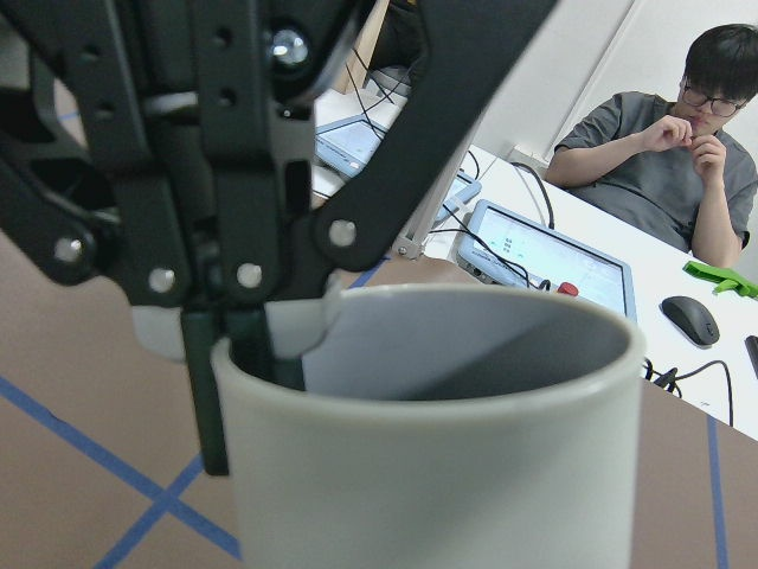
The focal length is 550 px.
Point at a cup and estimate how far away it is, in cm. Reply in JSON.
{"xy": [458, 432], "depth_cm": 8.8}
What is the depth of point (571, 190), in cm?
153.7
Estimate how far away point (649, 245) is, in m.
1.17
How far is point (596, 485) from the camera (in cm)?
10.1
